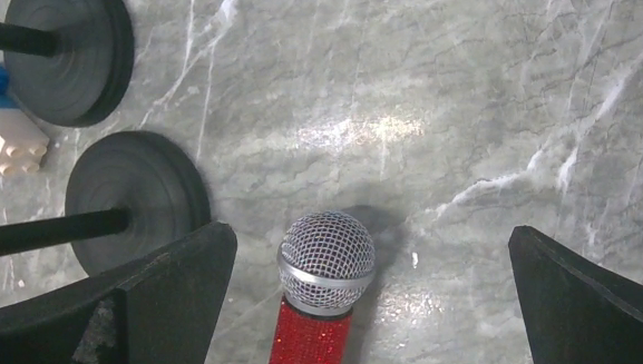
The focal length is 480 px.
Estimate the distance between the camera and the point at [168, 305]. Round it. Answer: 0.11 m
depth from camera for the point at [1, 80]
Round it. Answer: 0.39 m
Depth of the point at [339, 85] from the viewer? Round it. Answer: 0.27 m
Say the depth of the point at [339, 348]. Round it. Answer: 0.26 m
